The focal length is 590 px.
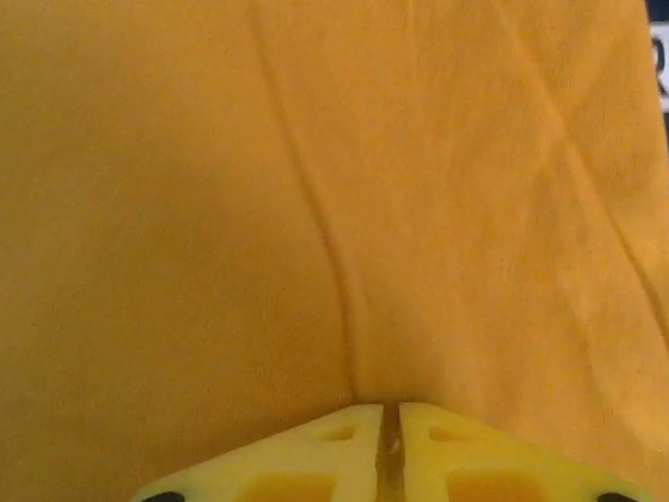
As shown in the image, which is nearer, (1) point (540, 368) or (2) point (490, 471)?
(2) point (490, 471)

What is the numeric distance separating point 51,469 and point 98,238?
0.032m

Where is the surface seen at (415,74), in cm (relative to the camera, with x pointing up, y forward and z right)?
(2.8, 9.2, 1.3)

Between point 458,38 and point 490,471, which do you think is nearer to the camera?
point 490,471

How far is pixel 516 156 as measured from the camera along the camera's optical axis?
95 millimetres

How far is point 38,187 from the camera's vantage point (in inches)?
3.34

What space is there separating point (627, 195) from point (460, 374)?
0.042 m

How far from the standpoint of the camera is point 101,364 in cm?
8.8

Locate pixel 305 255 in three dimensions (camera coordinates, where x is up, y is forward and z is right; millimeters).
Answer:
(-1, 93, -4)

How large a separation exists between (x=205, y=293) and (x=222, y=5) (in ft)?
0.141

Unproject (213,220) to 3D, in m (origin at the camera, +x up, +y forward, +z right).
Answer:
(0.005, 0.090, -0.018)

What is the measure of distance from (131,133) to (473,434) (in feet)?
0.208

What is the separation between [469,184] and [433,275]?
16 millimetres

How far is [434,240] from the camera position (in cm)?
9.5

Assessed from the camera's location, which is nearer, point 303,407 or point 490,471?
point 490,471

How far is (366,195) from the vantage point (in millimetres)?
93

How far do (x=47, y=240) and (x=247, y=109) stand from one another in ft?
0.111

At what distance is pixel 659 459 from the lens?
4.00 inches

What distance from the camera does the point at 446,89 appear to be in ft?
0.305

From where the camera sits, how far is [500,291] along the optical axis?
98 millimetres

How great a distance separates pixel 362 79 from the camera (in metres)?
0.092
